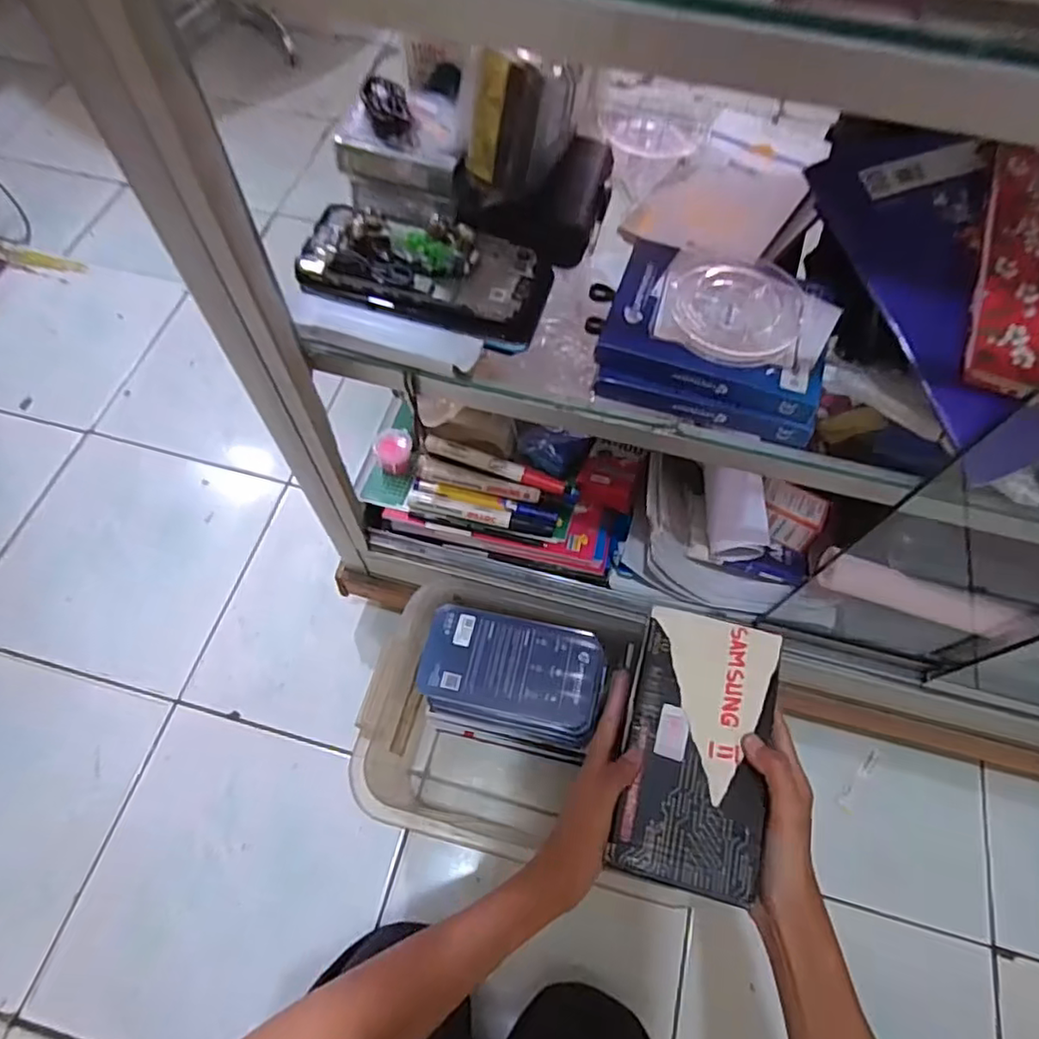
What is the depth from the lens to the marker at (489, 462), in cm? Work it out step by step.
Edge pixels: (423, 442), (571, 491)
Actual span across the line of sight ≈ 15.4 cm
Apparent span = √((571 - 423)² + (491 - 442)²) = 156 px
Focal length ≈ 630 px
Distance = focal length · actual span / apparent span = 630 · 15.4 / 156 = 62.2 cm
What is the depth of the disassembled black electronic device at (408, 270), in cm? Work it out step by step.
Edge pixels: (310, 234), (545, 307)
Actual span across the line of sight ≈ 16.3 cm
Apparent span = √((545 - 310)² + (307 - 234)²) = 246 px
Distance = focal length · actual span / apparent span = 630 · 16.3 / 246 = 41.7 cm
